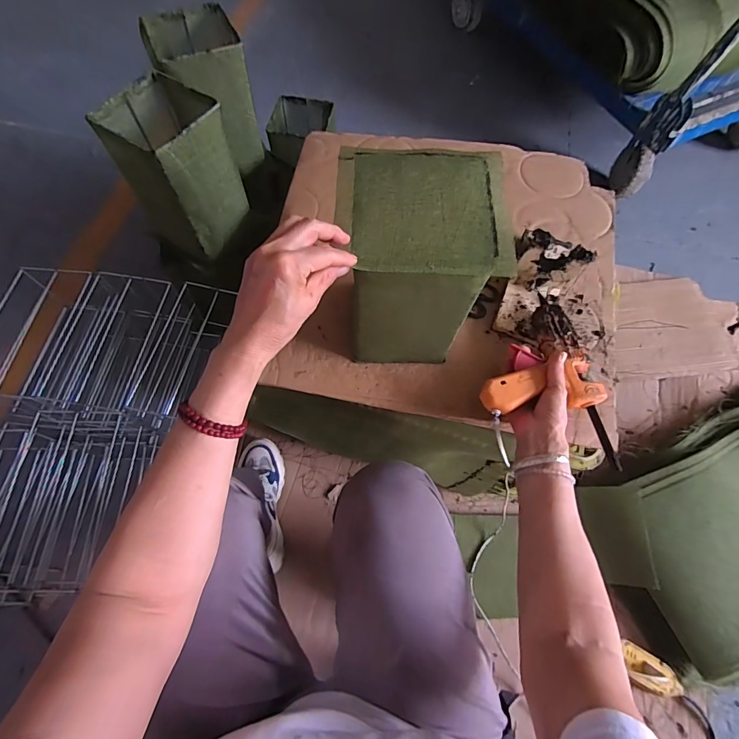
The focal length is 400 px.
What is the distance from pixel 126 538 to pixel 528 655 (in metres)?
0.368

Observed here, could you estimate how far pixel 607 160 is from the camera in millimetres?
1288

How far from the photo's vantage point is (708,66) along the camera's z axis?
2.872 feet

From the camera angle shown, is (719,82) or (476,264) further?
(719,82)

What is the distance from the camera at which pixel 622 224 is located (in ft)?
3.908

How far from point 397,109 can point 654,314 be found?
3.482ft

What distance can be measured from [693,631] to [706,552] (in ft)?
0.442

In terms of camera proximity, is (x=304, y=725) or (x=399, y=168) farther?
(x=399, y=168)

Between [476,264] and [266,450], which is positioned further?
[266,450]

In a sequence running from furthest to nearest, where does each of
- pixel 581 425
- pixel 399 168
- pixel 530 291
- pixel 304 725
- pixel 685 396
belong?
pixel 685 396
pixel 530 291
pixel 581 425
pixel 399 168
pixel 304 725

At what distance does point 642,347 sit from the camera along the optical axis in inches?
39.43

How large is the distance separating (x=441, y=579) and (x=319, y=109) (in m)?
1.090

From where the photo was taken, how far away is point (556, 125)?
4.420 ft

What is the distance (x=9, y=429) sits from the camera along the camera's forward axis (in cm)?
69.8

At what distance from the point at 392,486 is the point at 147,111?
2.310 feet

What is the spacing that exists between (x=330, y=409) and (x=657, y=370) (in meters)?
0.798

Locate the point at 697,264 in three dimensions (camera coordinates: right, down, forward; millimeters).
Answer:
(897, -289, 1124)

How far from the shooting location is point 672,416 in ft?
3.073

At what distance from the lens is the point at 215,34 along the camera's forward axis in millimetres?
727

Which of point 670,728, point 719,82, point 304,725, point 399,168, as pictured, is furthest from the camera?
point 719,82

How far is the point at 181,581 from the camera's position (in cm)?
30.7

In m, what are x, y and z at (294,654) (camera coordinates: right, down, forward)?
(-0.085, 0.323, 0.463)

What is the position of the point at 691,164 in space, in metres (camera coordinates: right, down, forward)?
(0.983, -0.629, 1.246)
